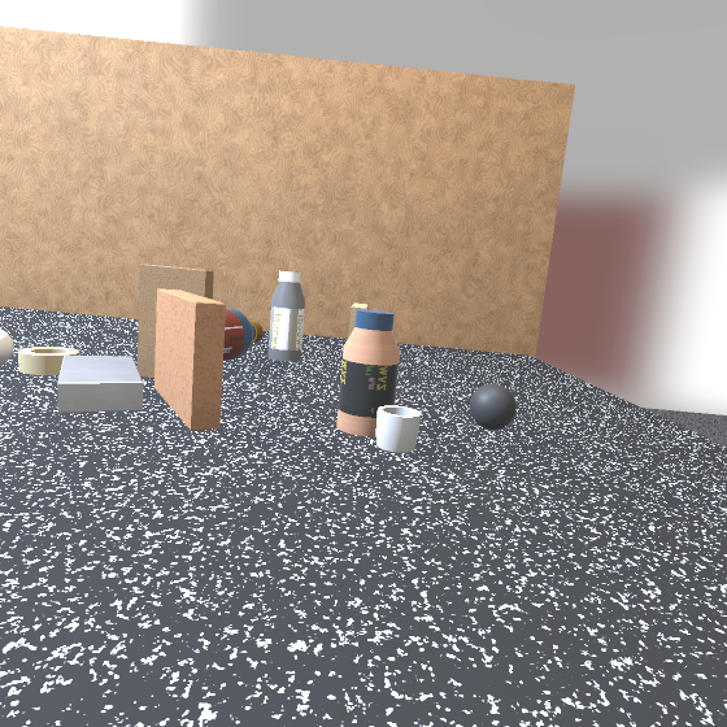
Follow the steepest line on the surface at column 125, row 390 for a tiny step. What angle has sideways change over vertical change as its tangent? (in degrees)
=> 1 degree
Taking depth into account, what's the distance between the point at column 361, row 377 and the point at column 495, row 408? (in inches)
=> 4.8 inches
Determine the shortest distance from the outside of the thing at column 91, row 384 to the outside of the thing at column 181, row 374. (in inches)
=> 0.7 inches
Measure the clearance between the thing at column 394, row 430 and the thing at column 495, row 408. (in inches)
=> 3.1 inches
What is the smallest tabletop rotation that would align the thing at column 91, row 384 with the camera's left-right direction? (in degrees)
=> 63 degrees
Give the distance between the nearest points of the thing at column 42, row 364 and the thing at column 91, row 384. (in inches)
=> 1.0 inches
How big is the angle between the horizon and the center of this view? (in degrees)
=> 9 degrees
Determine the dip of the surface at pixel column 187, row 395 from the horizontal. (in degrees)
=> 90 degrees
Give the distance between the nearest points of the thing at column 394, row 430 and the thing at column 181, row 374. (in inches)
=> 4.5 inches
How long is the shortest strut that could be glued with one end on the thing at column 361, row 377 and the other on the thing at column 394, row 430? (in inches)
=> 0.3 inches
